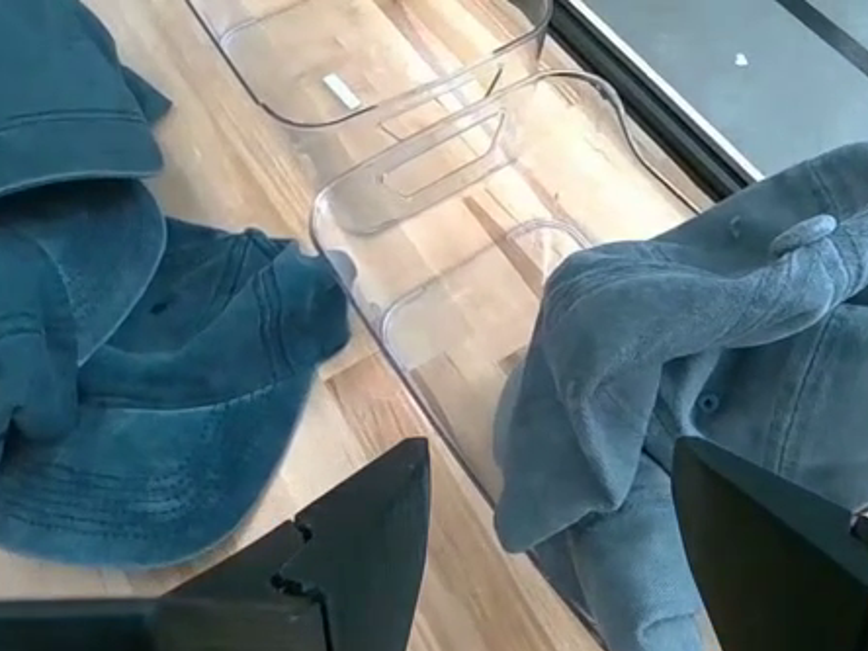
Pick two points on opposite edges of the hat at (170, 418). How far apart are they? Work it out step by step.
Physical span ~ 18.4 cm
Endpoints: (66, 561), (296, 248)
Span in the image = sqrt((296 - 66)**2 + (561 - 248)**2) = 388 px
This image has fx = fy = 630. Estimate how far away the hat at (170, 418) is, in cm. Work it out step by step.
Depth = focal length * physical span / span in the image = 630 * 18.4 / 388 = 29.9 cm
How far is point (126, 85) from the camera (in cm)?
42.1
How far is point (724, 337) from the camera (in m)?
0.162
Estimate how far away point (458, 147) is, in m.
0.442
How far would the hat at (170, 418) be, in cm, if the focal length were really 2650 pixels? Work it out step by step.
Depth = focal length * physical span / span in the image = 2650 * 18.4 / 388 = 125.7 cm
